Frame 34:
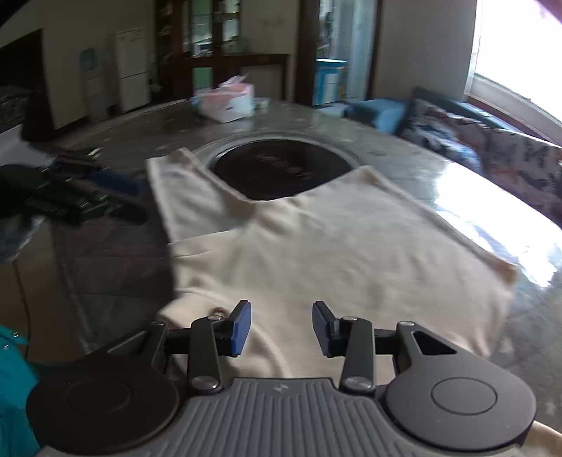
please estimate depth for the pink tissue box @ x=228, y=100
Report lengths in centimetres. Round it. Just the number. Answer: 54
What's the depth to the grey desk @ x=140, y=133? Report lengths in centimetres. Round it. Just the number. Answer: 54
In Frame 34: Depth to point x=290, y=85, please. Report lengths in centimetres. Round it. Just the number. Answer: 236
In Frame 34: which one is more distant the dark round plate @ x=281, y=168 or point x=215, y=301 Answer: dark round plate @ x=281, y=168
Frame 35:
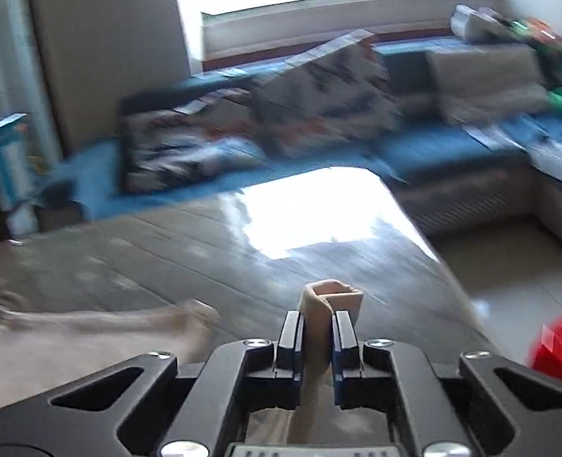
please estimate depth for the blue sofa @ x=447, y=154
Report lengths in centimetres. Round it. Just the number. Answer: 163
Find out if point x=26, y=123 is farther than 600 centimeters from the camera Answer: No
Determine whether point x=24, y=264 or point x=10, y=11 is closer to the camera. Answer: point x=24, y=264
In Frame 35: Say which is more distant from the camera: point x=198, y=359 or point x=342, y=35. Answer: point x=342, y=35
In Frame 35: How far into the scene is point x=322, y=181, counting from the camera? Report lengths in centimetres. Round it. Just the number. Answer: 69
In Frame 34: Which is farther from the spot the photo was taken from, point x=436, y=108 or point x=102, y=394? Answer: point x=436, y=108
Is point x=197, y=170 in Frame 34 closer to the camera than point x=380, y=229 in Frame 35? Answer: Yes
